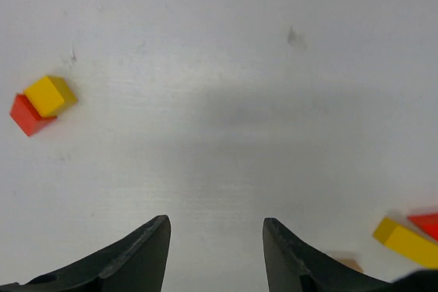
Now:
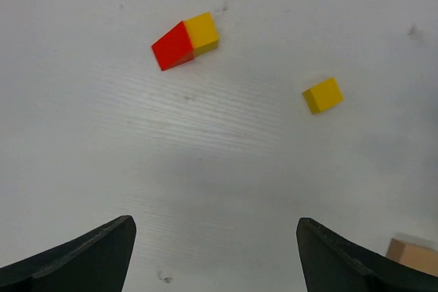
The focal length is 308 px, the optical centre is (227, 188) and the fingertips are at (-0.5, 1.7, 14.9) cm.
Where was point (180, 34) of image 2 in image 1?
[24, 105]
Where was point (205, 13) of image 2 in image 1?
[44, 78]
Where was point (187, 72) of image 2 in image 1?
[53, 132]
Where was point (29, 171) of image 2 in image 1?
out of view
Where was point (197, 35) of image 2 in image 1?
[42, 103]
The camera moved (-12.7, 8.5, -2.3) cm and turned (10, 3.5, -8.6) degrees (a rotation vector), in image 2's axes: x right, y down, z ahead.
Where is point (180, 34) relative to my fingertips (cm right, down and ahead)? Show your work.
Same point in image 1: (24, 105)
Lens distortion: small
With the camera's turn undone = (24, 105) rotated by (-10, -3.5, 8.6) degrees = (16, 128)
Parallax in x = 16 - 180 = -164 px
Pixels from centre = 16 - 227 = -211 px
Depth = (focal length * move right - pixels from centre * move ahead) / parallax = (308 * (-12.7) - (-211) * (-2.3)) / (-164) = (-3911.6 - 485.3) / (-164) = -4396.9 / (-164) = 26.8 cm
Right of the camera = (x - centre x) * depth / focal length = (180 - 227) * 26.8 / 308 = -4.1 cm
Down from the camera = (y - centre y) * depth / focal length = (34 - 188) * 26.8 / 308 = -13.4 cm
Offset = (right, down, depth) - fingertips = (-4.1, -13.4, 26.8) - (-0.5, 1.7, 14.9) = (-3.6, -15.1, 11.9) cm
If I closed now, would that point be between the fingertips? no
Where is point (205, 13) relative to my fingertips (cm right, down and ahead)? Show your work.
Same point in image 1: (44, 78)
Lens distortion: small
With the camera's turn undone = (44, 78) rotated by (-10, -3.5, 8.6) degrees = (43, 106)
Parallax in x = 43 - 205 = -162 px
Pixels from centre = 43 - 227 = -184 px
Depth = (focal length * move right - pixels from centre * move ahead) / parallax = (308 * (-12.7) - (-184) * (-2.3)) / (-162) = (-3911.6 - 423.2) / (-162) = -4334.8 / (-162) = 26.8 cm
Right of the camera ~ -1.9 cm
Down from the camera ~ -15.5 cm
Offset = (right, down, depth) - fingertips = (-1.9, -15.5, 26.8) - (-0.5, 1.7, 14.9) = (-1.4, -17.2, 11.9) cm
If I closed now, would that point be between the fingertips? no
